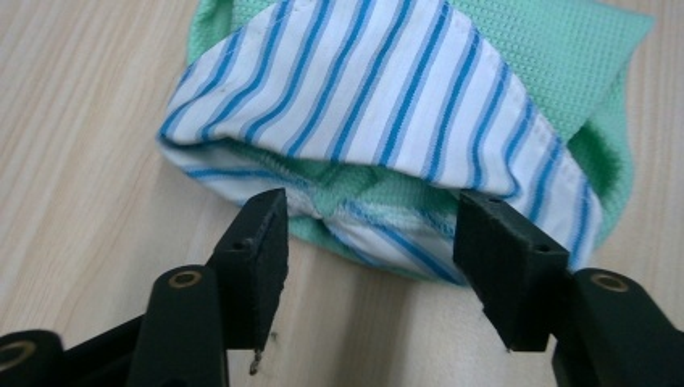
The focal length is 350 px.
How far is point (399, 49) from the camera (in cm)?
11.6
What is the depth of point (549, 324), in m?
0.073
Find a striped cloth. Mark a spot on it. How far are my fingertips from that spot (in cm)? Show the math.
Where the fingertips would meet: at (371, 216), depth ≈ 11.4 cm
Striped cloth: at (357, 99), depth ≈ 11.4 cm
Forward = object depth - fingertip depth = 11.4 - 11.4 = 0.0 cm
Right of the fingertips ≈ -0.5 cm
Down from the fingertips ≈ -3.8 cm
Straight-line distance = √(forward² + right² + down²) = √(0.0² + (-0.5)² + (-3.8)²) = 3.8 cm
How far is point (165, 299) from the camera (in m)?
0.061
